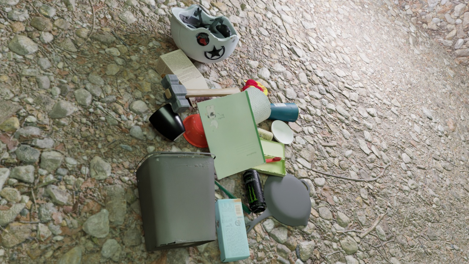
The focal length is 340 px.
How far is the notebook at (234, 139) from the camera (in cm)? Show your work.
Endpoints: (222, 96), (242, 171)
True size ~ 24.9 cm
Apparent size = sqrt((242 - 222)**2 + (171 - 96)**2) = 78 px
Distance from the camera = focal length * true size / apparent size = 340 * 24.9 / 78 = 108.5 cm
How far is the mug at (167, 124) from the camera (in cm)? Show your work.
Endpoints: (157, 109), (179, 136)
True size ~ 11.1 cm
Apparent size = sqrt((179 - 157)**2 + (136 - 109)**2) = 35 px
Distance from the camera = focal length * true size / apparent size = 340 * 11.1 / 35 = 107.8 cm
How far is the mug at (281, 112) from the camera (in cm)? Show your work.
Endpoints: (270, 109), (298, 113)
True size ~ 11.1 cm
Apparent size = sqrt((298 - 270)**2 + (113 - 109)**2) = 28 px
Distance from the camera = focal length * true size / apparent size = 340 * 11.1 / 28 = 134.8 cm
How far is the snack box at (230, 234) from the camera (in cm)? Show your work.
Endpoints: (227, 199), (235, 261)
True size ~ 18.4 cm
Apparent size = sqrt((235 - 227)**2 + (261 - 199)**2) = 63 px
Distance from the camera = focal length * true size / apparent size = 340 * 18.4 / 63 = 99.3 cm
